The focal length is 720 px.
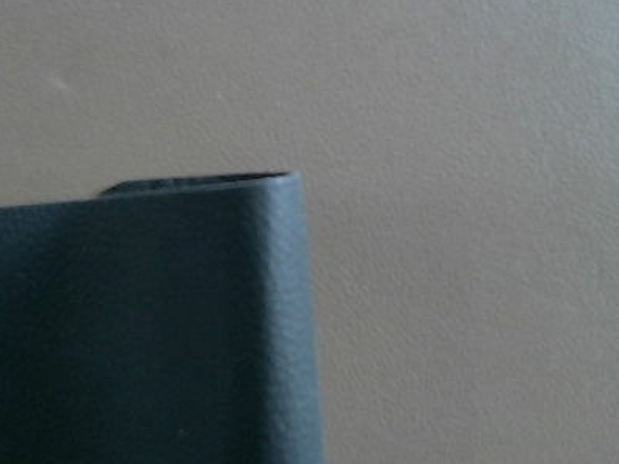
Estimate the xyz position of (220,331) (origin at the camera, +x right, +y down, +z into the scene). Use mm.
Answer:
(-16, 18, 131)

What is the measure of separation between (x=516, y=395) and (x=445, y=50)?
0.07 metres

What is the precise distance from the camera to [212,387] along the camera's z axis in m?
0.13

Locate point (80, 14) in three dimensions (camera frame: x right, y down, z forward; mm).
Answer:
(-45, -43, 139)

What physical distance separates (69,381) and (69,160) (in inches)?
1.70

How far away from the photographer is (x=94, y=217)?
0.440 feet

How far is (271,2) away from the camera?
14.1 cm

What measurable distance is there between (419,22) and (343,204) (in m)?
0.04

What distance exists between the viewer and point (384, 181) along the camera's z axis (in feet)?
0.48

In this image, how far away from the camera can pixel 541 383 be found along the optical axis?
0.493 ft

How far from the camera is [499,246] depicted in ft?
0.48

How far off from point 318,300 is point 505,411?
44 mm

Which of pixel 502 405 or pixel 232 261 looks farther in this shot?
pixel 502 405

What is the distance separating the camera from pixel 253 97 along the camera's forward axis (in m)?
0.14

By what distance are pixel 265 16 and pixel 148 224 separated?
0.05m

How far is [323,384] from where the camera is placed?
148 millimetres

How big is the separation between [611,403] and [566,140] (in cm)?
5.4

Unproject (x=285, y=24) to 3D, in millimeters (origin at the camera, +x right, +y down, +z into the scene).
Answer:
(-5, -41, 141)

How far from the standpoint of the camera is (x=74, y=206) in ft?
0.44
